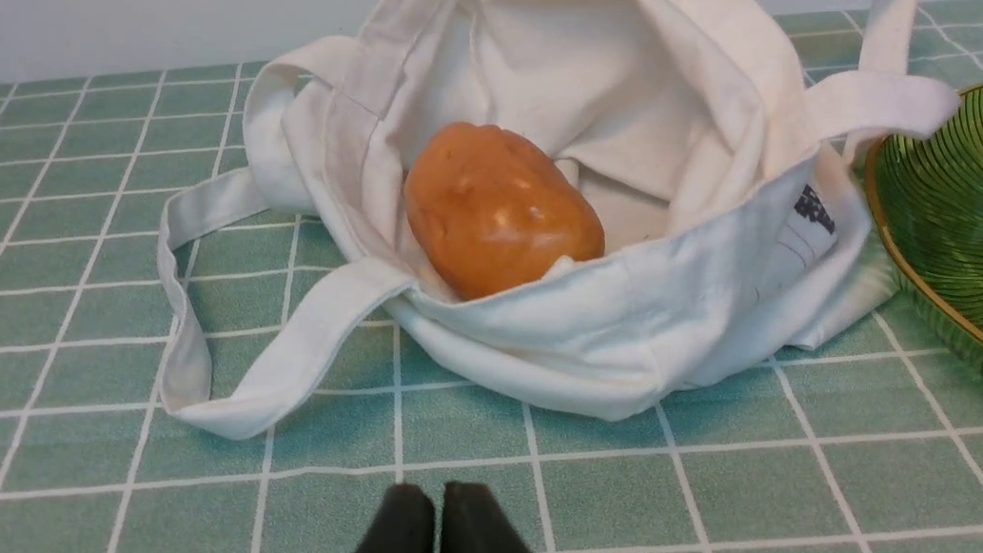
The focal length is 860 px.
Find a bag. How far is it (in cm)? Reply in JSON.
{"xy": [624, 315], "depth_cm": 26.5}
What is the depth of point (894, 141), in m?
0.366
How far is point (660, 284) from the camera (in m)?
0.261
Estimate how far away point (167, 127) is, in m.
0.484
